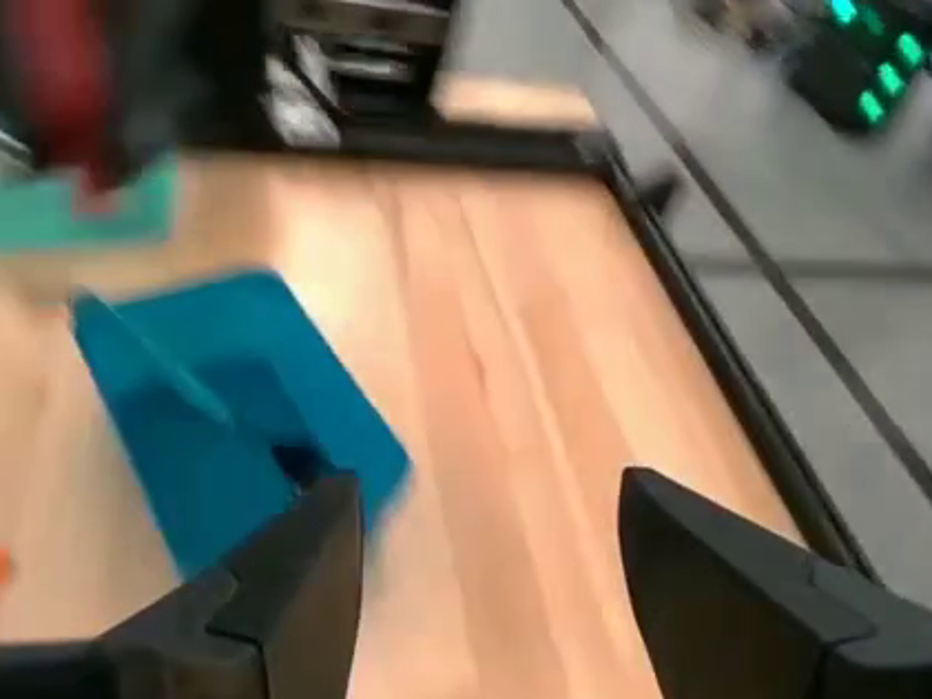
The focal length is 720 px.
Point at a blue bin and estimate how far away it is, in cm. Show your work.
Position in the image: (211, 343)
Endpoints: (130, 456), (338, 363)
Apparent size = √((338 - 130)² + (456 - 363)²) = 228 px
Physical size ≈ 13.6 cm
Distance = focal length · physical size / apparent size = 720 · 13.6 / 228 = 42.9 cm
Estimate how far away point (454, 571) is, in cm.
41.2
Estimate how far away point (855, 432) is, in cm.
182.5
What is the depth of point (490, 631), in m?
0.391
